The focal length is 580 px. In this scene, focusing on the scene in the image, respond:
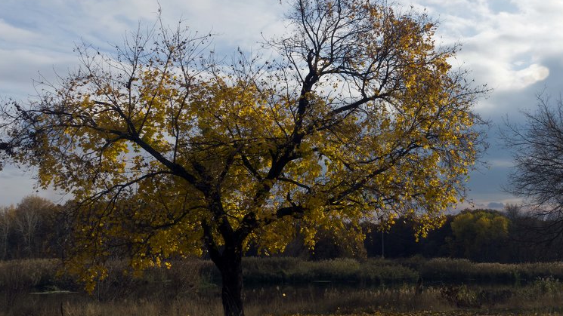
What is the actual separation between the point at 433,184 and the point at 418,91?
1971 mm

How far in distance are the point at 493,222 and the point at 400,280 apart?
22.3 m

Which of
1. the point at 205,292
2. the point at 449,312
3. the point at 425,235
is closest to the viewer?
the point at 425,235

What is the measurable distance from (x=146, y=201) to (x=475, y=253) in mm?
51489

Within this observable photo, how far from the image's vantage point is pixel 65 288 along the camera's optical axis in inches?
1303

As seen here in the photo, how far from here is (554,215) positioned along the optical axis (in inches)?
708

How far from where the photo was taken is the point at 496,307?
17383 millimetres

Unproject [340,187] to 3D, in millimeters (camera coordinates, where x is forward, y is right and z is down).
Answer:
(11455, 1187, 590)

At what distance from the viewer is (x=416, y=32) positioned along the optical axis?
1229 cm

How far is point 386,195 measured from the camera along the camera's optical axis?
11.3 meters

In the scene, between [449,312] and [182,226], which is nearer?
[182,226]

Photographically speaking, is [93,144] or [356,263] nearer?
[93,144]

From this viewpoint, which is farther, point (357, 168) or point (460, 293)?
point (460, 293)

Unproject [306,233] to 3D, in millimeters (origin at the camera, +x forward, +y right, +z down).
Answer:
(12998, 574, 1710)

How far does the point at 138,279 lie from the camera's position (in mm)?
23451

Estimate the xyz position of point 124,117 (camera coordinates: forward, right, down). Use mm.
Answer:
(11154, -2958, -772)

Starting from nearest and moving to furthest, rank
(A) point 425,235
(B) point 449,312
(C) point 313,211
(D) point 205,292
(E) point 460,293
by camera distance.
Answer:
(C) point 313,211 < (A) point 425,235 < (B) point 449,312 < (E) point 460,293 < (D) point 205,292

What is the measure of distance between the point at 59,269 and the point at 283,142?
5152 millimetres

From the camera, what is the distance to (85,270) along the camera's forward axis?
36.9 feet

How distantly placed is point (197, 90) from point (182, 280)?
12722mm

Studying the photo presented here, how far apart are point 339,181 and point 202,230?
118 inches

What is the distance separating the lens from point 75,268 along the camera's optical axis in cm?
1103

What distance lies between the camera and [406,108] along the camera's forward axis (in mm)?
11750
